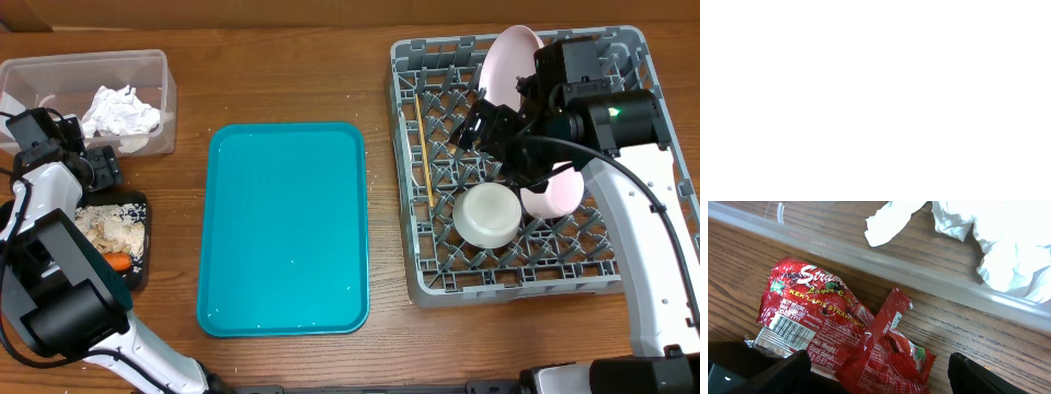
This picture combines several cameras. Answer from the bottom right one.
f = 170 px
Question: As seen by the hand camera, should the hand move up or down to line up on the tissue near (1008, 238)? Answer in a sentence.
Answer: In the camera picture, the vertical way to aim at the tissue near (1008, 238) is up.

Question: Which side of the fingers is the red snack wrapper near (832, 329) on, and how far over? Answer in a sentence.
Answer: The lateral shift required before the jaws line up with the red snack wrapper near (832, 329) is 35 millimetres to the left.

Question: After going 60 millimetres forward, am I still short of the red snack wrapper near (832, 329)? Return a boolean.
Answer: False

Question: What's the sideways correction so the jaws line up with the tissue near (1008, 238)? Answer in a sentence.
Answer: Laterally, the tissue near (1008, 238) lies away from the gripper tips by 82 millimetres to the right.

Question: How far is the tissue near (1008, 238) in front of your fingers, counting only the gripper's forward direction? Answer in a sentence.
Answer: Counting only the direction the gripper points, the tissue near (1008, 238) is ahead of the jaw tips by 44 millimetres.

